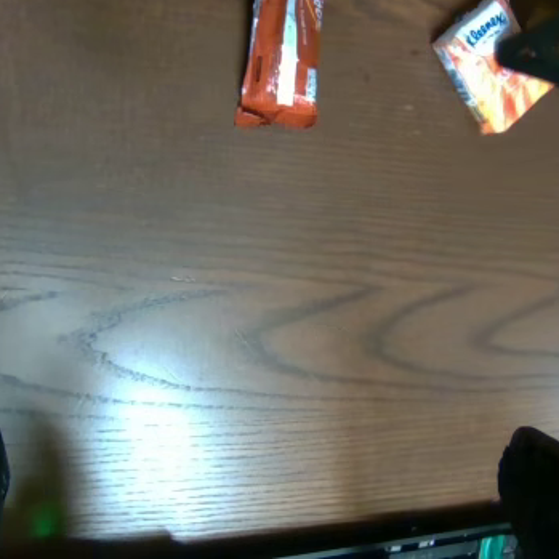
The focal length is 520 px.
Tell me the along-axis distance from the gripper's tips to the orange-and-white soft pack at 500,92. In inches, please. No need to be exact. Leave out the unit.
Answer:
12
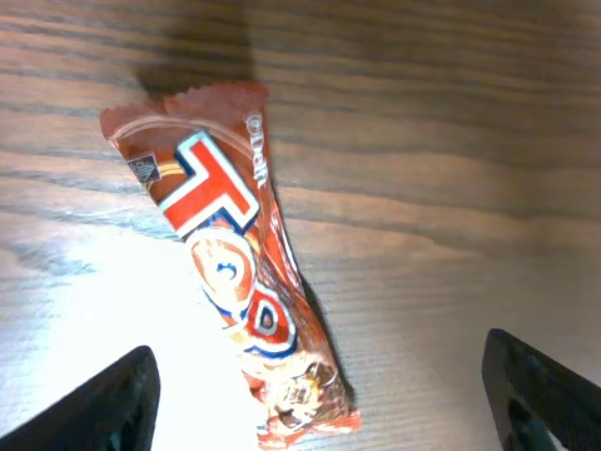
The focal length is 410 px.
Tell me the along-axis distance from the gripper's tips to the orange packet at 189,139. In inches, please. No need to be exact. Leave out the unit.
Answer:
2
